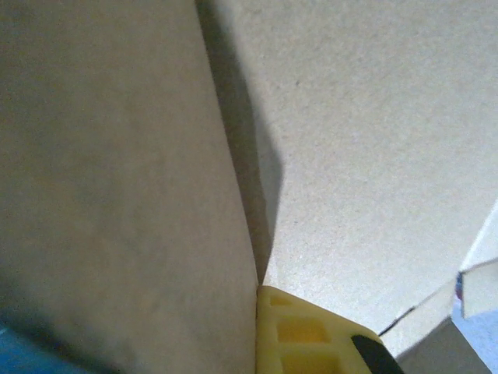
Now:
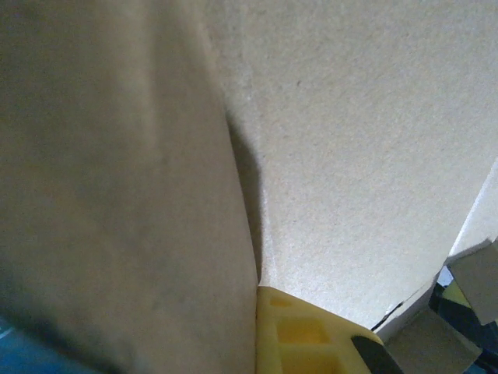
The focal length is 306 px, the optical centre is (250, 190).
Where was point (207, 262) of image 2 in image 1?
moved
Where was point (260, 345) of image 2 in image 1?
on the gripper
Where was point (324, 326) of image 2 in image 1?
on the gripper
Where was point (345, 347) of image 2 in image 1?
on the gripper
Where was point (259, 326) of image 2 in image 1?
on the gripper
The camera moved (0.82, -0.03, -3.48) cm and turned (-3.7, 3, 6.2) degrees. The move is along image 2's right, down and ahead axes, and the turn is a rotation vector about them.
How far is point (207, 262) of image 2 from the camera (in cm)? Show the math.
Same point in image 1: it moved, so can't triangulate
Estimated depth ≈ 6.0 cm
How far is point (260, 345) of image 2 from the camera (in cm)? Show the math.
Same point in image 1: it moves with the camera, so can't triangulate
Estimated depth ≈ 6.0 cm
